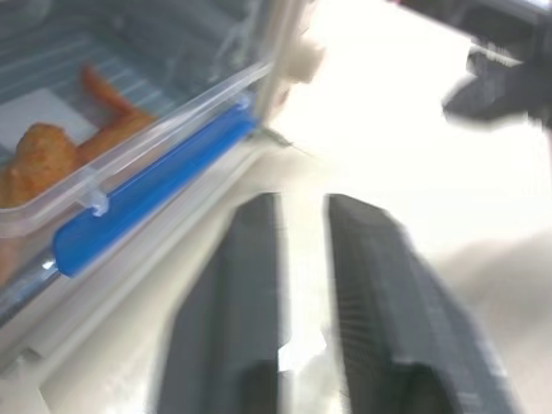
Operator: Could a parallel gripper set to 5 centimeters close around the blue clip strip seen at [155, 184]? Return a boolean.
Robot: true
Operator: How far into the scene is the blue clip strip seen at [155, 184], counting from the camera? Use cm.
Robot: 26.0
